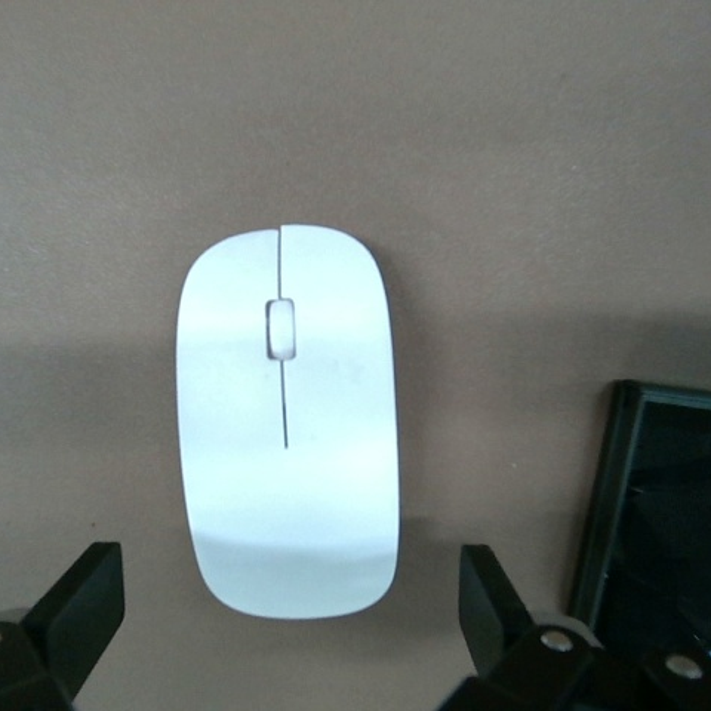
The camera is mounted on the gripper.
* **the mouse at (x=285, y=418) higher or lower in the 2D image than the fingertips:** higher
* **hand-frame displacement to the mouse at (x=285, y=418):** left: 0.0 cm, up: 5.0 cm and back: 1.6 cm
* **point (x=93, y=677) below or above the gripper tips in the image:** below
